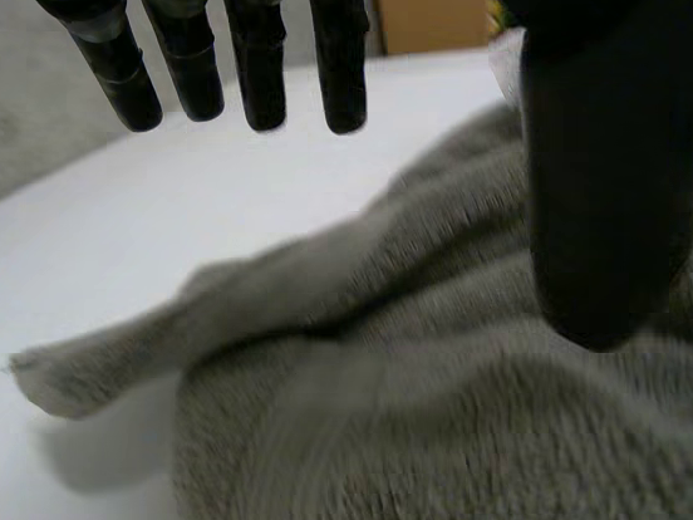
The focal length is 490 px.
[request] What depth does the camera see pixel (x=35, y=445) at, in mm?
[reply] 275 mm
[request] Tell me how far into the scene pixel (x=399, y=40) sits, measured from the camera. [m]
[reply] 1.254 m
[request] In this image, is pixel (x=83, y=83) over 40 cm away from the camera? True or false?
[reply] true
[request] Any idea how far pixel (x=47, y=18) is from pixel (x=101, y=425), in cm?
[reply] 55.7 cm
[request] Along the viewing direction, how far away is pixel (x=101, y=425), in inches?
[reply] 11.0 in
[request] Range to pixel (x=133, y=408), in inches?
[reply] 11.3 in
